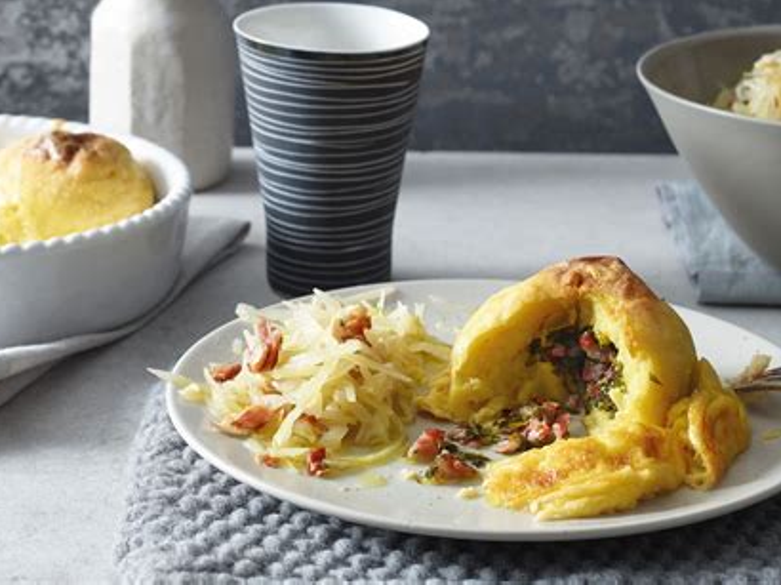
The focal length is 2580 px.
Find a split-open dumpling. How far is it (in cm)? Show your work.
Pixel: (597, 380)
Endpoints: (463, 330), (734, 456)
Size in the image = √((734 − 463)² + (456 − 330)²) = 299 px
Actual size ≈ 11.9 cm
Depth = focal length × actual size / size in the image = 2580 × 11.9 / 299 = 102.7 cm
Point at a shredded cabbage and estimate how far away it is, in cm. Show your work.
Pixel: (320, 382)
Endpoints: (180, 393), (446, 355)
Size in the image = √((446 − 180)² + (393 − 355)²) = 269 px
Actual size ≈ 10.9 cm
Depth = focal length × actual size / size in the image = 2580 × 10.9 / 269 = 104.5 cm
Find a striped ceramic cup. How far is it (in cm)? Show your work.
Pixel: (330, 136)
Endpoints: (326, 288), (330, 2)
Size in the image = √((330 − 326)² + (288 − 2)²) = 286 px
Actual size ≈ 13.4 cm
Depth = focal length × actual size / size in the image = 2580 × 13.4 / 286 = 120.9 cm
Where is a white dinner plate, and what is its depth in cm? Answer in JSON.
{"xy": [480, 515], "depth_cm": 96.8}
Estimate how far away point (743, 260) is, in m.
1.290
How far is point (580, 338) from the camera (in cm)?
105.7
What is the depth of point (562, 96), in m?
1.530
